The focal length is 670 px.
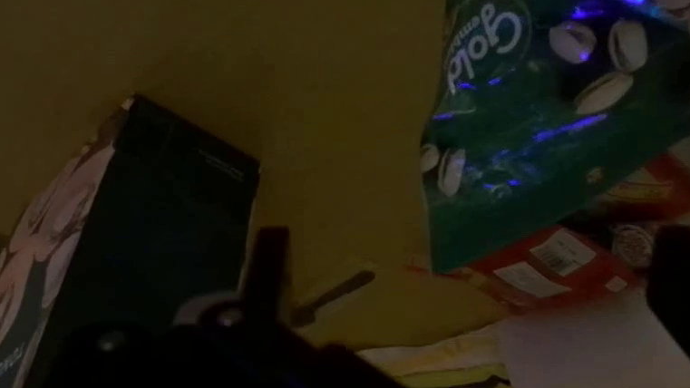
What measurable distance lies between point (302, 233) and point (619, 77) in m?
0.384

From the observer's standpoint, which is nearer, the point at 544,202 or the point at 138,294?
the point at 544,202

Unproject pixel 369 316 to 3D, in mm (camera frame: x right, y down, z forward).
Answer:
(26, 129, 697)

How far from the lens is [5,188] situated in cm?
55.0

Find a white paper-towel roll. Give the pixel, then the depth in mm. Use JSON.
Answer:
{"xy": [601, 351], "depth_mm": 575}

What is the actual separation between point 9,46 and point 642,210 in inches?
17.70

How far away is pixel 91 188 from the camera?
41.5cm

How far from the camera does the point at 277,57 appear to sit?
1.394 feet

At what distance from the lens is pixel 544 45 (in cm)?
25.1

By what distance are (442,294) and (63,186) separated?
356 mm

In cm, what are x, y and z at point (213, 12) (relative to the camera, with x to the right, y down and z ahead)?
(-7.9, -10.9, 40.0)

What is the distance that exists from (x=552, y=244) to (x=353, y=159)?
161mm

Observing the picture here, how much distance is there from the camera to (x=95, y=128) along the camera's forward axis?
1.597 feet

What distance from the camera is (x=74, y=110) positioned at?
1.548ft

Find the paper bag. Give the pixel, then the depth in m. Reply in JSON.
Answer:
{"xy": [157, 215], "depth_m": 0.419}

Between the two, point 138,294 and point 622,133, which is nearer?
point 622,133

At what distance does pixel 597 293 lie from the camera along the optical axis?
52.4cm

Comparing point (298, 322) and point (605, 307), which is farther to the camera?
point (298, 322)

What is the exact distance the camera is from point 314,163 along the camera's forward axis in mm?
505
